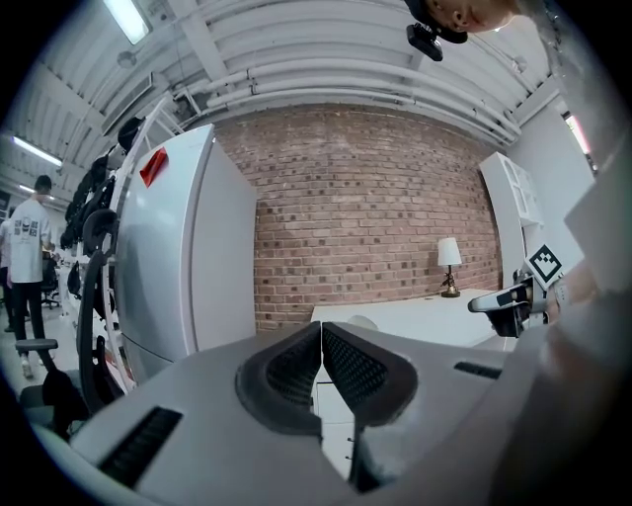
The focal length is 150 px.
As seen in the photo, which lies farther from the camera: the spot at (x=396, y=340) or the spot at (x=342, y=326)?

the spot at (x=342, y=326)

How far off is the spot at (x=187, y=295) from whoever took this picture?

34.6 cm

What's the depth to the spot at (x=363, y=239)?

93.1 cm

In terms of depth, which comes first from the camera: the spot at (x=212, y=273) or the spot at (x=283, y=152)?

the spot at (x=212, y=273)

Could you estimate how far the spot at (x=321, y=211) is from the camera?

95.6 cm

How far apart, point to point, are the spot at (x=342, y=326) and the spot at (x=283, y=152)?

125.8 cm

